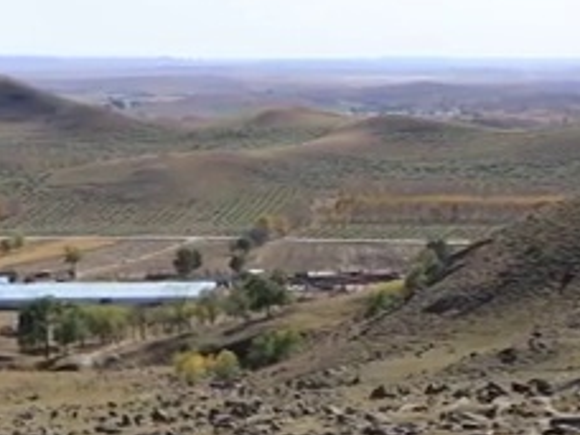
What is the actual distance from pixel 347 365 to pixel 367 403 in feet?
45.0

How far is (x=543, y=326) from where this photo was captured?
59433 mm

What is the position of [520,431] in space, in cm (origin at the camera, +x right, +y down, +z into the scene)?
(439, 408, 3546)

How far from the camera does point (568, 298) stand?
206 feet

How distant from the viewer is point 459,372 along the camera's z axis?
170 feet

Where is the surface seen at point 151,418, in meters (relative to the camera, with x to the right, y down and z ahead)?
(-3.81, 5.52, 51.43)

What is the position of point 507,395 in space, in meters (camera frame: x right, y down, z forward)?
(5.04, 4.13, 43.10)

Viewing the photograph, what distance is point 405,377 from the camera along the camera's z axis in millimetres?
52761

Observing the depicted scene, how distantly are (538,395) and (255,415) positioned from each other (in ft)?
25.4

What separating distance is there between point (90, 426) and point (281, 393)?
5.70 metres

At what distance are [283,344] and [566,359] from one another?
89.8ft

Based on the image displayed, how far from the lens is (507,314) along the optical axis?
6307 cm

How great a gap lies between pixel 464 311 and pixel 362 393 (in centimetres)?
1605

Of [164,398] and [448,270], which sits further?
[448,270]

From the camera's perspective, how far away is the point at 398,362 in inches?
2278

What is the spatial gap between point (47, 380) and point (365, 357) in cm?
1735

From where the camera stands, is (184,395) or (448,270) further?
(448,270)

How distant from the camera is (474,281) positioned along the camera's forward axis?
223 ft

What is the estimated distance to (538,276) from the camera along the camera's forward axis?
66056mm

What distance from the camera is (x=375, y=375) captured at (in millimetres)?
54634
